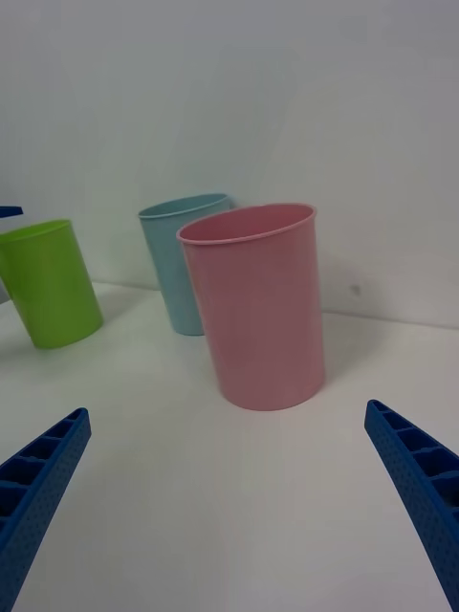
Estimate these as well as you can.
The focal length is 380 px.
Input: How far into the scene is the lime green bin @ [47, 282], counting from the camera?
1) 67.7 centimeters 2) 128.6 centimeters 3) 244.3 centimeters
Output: 1
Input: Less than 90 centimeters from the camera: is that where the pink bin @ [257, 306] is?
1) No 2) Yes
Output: 2
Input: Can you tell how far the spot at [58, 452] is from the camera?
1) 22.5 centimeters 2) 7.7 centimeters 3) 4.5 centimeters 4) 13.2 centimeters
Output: 4
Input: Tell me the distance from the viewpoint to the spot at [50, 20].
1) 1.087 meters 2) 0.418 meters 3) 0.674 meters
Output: 3
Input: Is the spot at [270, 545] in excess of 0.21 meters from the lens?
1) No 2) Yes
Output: 2
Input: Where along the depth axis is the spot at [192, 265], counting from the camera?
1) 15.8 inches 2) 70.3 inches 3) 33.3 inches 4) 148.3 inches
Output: 1
